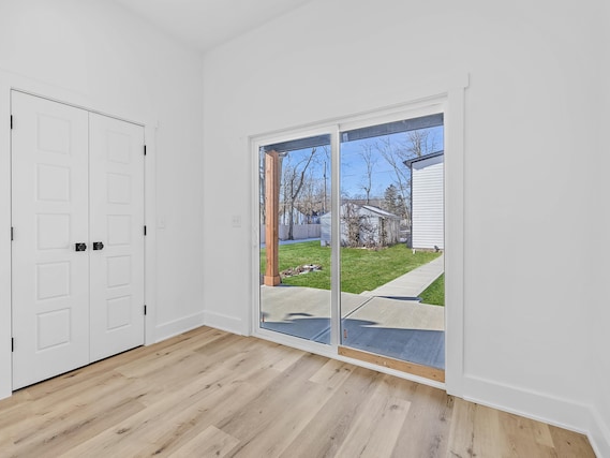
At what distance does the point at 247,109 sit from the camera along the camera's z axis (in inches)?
126

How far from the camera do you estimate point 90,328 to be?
2556mm

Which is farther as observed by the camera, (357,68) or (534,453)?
(357,68)

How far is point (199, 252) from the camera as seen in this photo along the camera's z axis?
352 centimetres

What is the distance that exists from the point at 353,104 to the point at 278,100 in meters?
0.81

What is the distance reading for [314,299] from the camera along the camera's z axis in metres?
2.96

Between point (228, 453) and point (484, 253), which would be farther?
point (484, 253)

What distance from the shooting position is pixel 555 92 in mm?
1884

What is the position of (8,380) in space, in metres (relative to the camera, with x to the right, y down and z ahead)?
(-2.06, 1.05, 2.05)

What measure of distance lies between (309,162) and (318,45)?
39.9 inches

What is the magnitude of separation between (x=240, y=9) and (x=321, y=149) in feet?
4.91

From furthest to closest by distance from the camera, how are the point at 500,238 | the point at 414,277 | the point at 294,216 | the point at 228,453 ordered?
1. the point at 294,216
2. the point at 414,277
3. the point at 500,238
4. the point at 228,453

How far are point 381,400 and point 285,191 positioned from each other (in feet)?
6.45

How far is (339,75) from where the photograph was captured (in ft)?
8.65

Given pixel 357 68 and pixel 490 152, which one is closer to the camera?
pixel 490 152

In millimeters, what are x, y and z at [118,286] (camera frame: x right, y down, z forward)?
(-1721, 532, 2766)

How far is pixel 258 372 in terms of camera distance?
2.45m

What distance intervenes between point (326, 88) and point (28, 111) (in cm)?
230

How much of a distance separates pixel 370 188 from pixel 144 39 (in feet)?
8.58

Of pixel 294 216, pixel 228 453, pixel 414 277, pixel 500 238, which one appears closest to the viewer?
pixel 228 453

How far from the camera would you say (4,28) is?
6.75ft

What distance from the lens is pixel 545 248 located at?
6.32ft

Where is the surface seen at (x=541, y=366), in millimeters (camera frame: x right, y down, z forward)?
(1431, 831, 1929)
